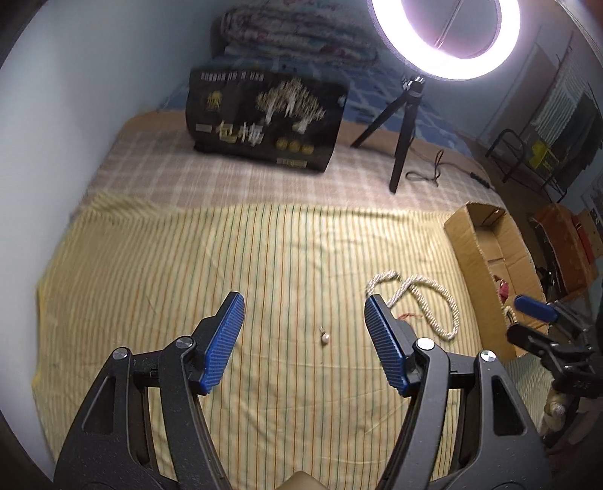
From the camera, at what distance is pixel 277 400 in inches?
7.35

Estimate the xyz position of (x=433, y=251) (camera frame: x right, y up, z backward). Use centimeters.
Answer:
(20.4, -2.1, -32.0)

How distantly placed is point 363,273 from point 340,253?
38 mm

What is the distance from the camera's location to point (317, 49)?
767 millimetres

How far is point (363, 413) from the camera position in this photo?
188 mm

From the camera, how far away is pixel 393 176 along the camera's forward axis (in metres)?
0.38

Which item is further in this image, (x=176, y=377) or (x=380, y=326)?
(x=380, y=326)

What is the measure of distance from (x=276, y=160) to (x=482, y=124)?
223.7cm

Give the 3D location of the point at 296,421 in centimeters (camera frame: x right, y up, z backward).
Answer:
(-0.6, -18.2, -17.7)

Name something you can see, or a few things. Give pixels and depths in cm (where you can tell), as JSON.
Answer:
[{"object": "striped yellow cloth", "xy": [188, 271], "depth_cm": 23.8}, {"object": "black printed bag", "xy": [264, 116], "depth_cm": 29.9}, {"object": "black tripod", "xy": [403, 132], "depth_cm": 33.0}, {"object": "small pearl earring", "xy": [324, 337], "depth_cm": 23.0}, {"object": "long white bead necklace", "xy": [425, 297]}]

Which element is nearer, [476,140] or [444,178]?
[444,178]

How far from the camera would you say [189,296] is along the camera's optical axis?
0.22 m

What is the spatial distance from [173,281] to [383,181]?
14.29 inches

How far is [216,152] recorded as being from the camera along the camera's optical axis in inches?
13.77

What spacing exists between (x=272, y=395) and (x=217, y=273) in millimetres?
145

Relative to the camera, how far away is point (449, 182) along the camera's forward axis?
1.451ft

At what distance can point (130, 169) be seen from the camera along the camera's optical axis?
0.30 metres

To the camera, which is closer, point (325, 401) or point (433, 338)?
point (325, 401)
